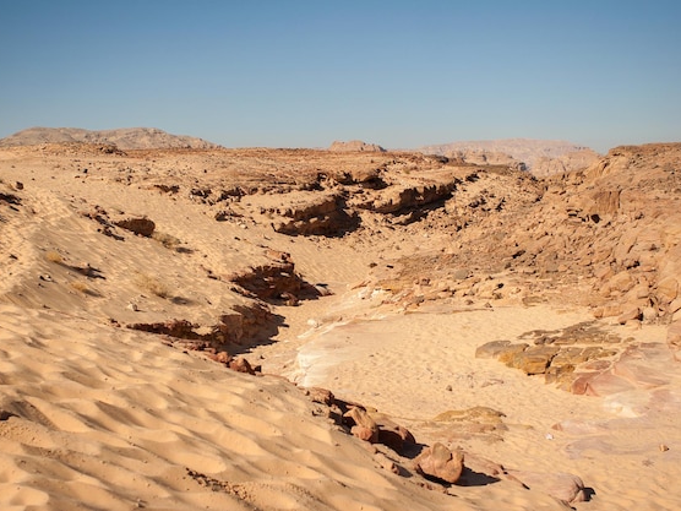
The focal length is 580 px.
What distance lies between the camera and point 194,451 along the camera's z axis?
3.35 meters

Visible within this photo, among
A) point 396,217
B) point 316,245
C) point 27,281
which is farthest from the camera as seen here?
point 396,217

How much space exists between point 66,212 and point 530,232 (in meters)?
12.9

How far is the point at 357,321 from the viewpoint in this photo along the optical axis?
12685mm

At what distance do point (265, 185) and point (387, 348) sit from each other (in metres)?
14.5

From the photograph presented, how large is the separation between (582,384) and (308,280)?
11.0 m

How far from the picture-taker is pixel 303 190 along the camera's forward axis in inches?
965

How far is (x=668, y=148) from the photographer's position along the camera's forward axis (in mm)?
22384

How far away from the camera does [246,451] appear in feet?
11.8

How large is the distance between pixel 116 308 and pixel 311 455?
749 cm

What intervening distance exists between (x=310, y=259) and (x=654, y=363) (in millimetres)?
13173

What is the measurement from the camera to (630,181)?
55.8ft

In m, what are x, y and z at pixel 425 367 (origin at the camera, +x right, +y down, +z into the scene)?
(1.41, 1.85, 9.73)

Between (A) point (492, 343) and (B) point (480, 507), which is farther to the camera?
(A) point (492, 343)

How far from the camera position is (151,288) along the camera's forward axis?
11525mm

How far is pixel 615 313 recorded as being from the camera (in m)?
10.6

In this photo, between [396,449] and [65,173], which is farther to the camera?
[65,173]

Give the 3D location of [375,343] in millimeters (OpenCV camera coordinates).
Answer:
(648, 1642, 10872)

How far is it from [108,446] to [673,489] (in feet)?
16.4

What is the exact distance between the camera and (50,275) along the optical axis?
33.3 ft

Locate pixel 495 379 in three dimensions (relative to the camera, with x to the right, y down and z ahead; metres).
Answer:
(2.37, 1.89, 8.98)

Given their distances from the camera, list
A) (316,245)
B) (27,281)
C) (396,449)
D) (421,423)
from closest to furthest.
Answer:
(396,449) < (421,423) < (27,281) < (316,245)

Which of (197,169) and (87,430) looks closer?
(87,430)
